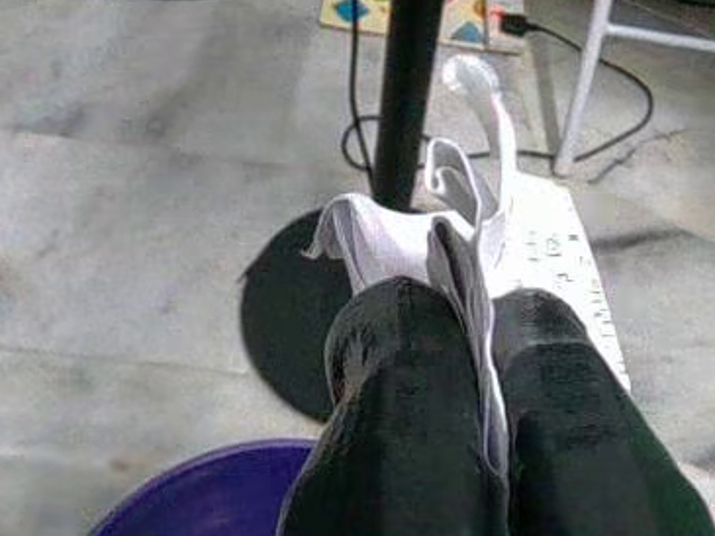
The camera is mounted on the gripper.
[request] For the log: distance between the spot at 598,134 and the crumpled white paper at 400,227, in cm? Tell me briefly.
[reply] ~100.6 centimeters
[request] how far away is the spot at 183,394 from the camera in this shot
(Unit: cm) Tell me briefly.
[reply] Maybe 82.1 centimeters.
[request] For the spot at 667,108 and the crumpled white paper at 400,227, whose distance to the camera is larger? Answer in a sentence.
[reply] The spot at 667,108 is deeper.
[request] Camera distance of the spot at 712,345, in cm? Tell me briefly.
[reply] Around 88.7 centimeters.
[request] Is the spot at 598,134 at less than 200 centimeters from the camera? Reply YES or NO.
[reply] YES
